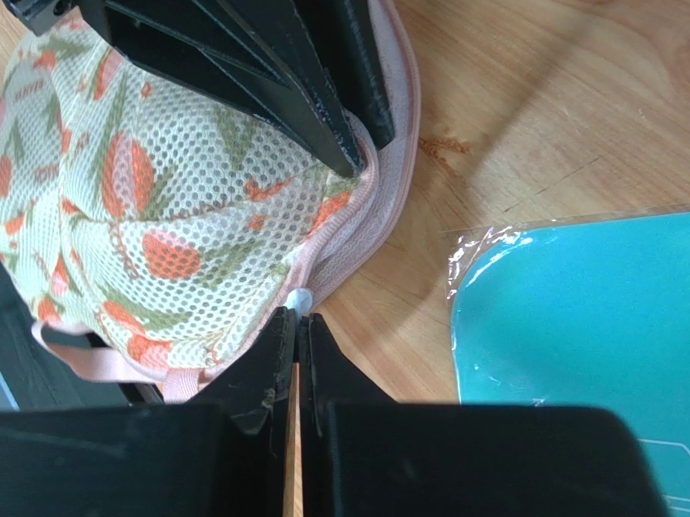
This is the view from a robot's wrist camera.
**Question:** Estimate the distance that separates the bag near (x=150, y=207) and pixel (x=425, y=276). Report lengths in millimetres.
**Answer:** 101 mm.

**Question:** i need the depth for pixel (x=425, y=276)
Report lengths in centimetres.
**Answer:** 18.8 cm.

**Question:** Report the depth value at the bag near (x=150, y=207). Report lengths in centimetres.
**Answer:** 15.5 cm.

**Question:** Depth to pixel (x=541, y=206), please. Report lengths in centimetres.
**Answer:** 16.5 cm.

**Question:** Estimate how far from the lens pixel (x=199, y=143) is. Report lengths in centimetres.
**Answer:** 14.8 cm.

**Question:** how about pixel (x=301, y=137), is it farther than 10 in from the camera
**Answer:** No.

